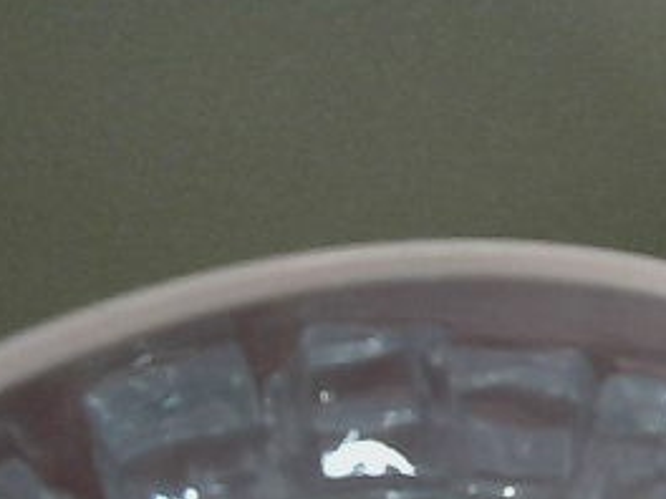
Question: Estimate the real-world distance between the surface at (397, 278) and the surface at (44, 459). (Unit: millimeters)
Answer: 47 mm.

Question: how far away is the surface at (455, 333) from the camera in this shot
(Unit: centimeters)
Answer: 14.8 cm.

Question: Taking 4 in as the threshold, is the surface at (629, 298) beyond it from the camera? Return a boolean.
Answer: True

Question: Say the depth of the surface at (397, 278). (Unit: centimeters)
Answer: 14.1 cm.

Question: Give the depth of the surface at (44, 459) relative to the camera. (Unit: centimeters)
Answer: 14.0 cm.

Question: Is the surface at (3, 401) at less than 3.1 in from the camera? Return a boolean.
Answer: False

